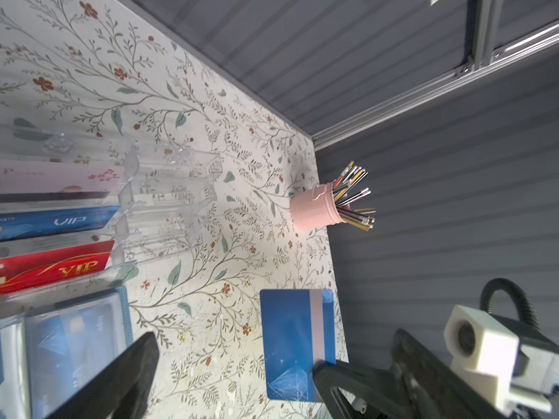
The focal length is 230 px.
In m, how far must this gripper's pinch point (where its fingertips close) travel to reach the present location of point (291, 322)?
0.088

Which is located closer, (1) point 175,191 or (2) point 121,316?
(2) point 121,316

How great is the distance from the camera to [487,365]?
0.477ft

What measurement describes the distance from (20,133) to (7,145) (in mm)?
14

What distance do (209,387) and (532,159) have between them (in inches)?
29.65

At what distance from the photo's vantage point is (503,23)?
1.627 ft

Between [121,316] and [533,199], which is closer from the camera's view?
[121,316]

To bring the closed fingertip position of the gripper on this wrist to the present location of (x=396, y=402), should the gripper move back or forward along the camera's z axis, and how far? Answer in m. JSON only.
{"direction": "forward", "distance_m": 0.066}

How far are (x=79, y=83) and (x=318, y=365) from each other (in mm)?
371

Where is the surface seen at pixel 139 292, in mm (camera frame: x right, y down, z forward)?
(-165, 91, 272)

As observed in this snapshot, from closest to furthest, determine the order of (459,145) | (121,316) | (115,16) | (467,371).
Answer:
(467,371)
(121,316)
(115,16)
(459,145)

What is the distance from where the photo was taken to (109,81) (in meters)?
0.297

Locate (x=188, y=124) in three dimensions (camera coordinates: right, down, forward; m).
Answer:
(-0.150, -0.130, 0.383)

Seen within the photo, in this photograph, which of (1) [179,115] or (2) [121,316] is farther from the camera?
(1) [179,115]

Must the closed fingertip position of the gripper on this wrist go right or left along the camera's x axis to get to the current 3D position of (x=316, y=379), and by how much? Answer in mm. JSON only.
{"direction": "right", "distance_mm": 30}

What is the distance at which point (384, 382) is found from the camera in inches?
6.80

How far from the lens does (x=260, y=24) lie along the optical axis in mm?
435

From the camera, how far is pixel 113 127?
288mm

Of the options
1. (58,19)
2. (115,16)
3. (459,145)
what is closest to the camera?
(58,19)

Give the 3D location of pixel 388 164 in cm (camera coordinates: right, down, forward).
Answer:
(31.9, -12.4, 69.9)

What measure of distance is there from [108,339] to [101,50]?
0.322 metres

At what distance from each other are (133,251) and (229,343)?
192mm

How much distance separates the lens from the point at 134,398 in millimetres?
80

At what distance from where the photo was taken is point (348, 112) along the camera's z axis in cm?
72.5

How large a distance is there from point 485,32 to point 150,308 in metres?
0.744

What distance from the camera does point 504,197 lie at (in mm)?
546

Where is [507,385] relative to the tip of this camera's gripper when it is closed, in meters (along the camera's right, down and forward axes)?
(0.138, 0.046, 0.048)
